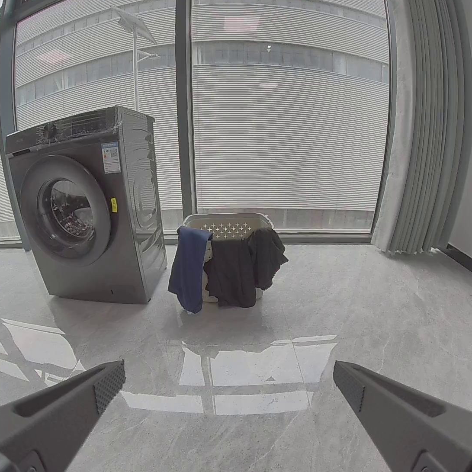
The black garment at (x=267, y=249) is approximately 127 mm in width.
The depth at the machine at (x=82, y=171) is 721 mm.
In this image, the depth of the beige laundry basket at (x=227, y=226) is roughly 1115 mm.
End to end, the black garment at (x=267, y=249) spans about 206 mm.
